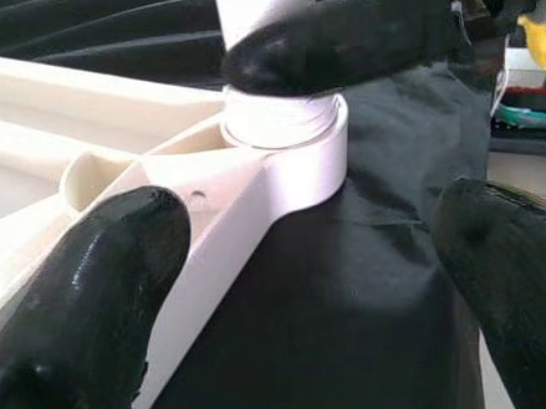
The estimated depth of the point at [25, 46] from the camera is 0.384 m.
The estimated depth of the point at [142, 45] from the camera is 0.371 m.
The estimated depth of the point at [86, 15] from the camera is 0.422 m.
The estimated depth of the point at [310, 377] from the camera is 0.181 m.
